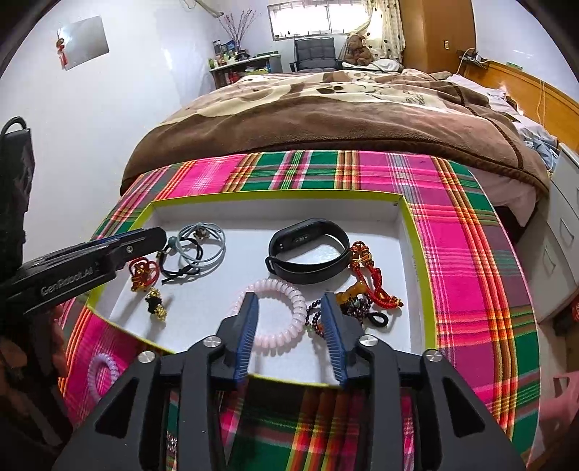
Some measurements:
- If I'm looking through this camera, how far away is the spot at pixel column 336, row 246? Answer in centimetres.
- approx. 18.9 cm
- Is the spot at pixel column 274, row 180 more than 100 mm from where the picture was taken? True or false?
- true
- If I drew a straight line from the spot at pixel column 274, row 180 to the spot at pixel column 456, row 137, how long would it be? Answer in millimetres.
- approx. 585 mm
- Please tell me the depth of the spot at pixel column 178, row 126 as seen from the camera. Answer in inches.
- approx. 26.2 in
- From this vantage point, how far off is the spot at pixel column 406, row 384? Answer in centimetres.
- approx. 6.1 cm
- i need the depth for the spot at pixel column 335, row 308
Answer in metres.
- approx. 0.101 m
